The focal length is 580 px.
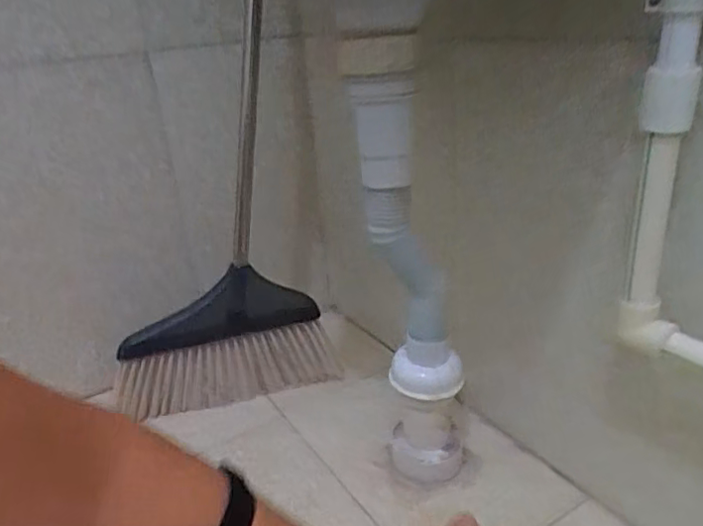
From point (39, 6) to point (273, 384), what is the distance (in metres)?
0.516

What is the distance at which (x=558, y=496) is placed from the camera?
22.98 inches

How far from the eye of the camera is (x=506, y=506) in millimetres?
578

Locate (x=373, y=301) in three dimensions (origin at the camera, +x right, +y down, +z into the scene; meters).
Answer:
(0.038, 0.067, 1.015)

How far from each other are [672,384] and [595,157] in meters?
0.196

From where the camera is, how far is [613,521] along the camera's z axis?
1.814 feet

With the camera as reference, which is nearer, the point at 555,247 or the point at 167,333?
the point at 555,247

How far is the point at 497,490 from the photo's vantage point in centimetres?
59.6

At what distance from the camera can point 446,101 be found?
568 millimetres

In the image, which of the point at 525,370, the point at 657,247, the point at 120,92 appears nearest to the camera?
the point at 657,247

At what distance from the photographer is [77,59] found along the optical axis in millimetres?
677

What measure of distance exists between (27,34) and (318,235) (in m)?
0.474

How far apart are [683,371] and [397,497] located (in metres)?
0.303

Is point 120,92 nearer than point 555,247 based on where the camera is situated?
No

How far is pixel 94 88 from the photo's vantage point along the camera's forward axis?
709mm

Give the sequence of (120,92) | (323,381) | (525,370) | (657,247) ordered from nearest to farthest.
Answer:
(657,247)
(525,370)
(120,92)
(323,381)

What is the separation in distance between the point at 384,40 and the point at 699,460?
1.396ft

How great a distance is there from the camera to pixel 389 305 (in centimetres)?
102.3

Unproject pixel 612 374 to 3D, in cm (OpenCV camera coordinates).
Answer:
(23.6, 10.1, 52.6)

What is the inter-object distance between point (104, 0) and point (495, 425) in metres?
0.682

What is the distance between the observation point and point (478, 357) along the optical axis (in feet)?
2.119

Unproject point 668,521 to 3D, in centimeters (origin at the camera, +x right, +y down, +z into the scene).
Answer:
(28.0, 22.8, 51.2)
